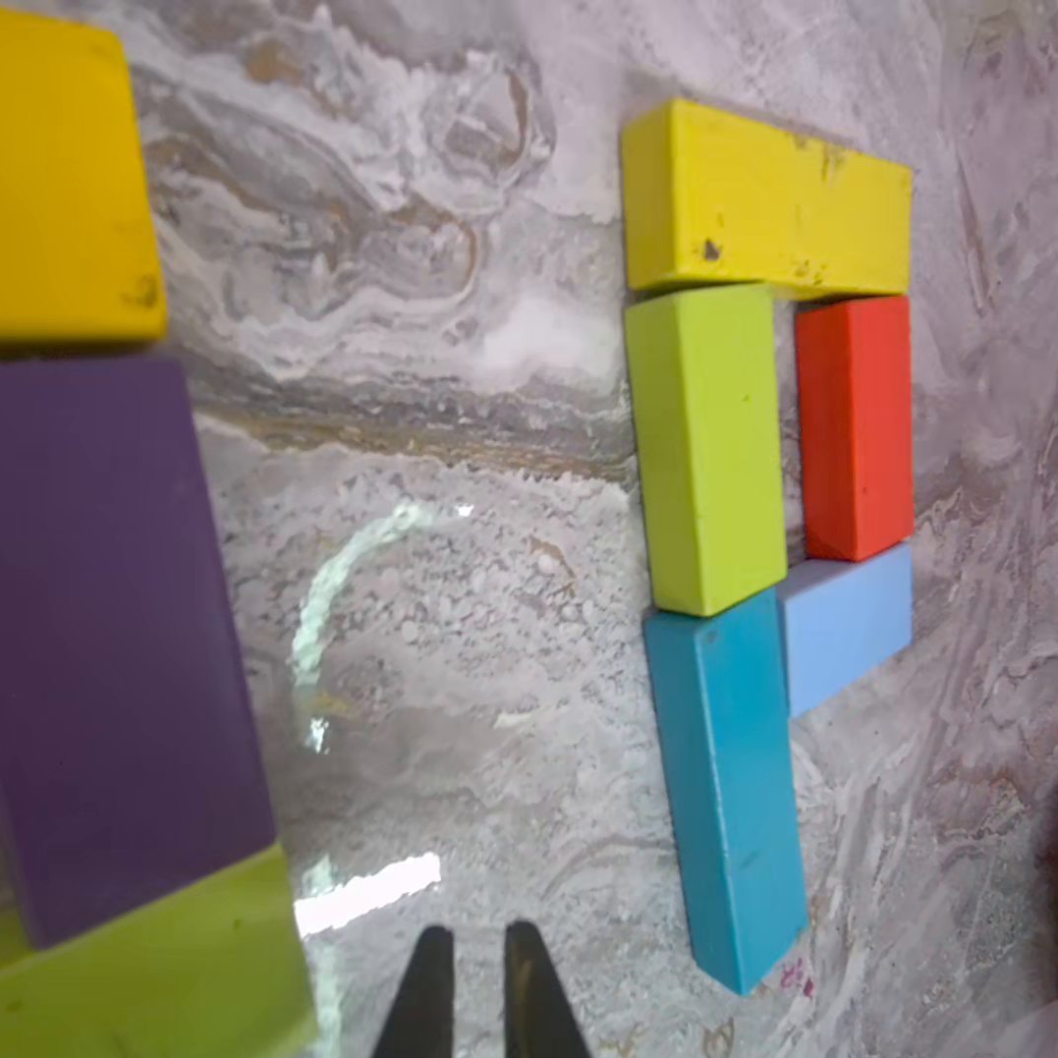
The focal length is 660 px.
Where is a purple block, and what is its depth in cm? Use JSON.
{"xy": [77, 644], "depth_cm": 7.4}
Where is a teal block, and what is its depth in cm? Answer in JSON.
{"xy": [728, 798], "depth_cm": 14.8}
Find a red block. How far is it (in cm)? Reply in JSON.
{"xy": [856, 423], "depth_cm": 16.2}
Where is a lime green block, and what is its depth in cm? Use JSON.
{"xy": [708, 450], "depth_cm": 13.1}
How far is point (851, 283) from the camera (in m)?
0.156
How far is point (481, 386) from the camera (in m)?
0.118
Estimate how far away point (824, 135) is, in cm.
16.8
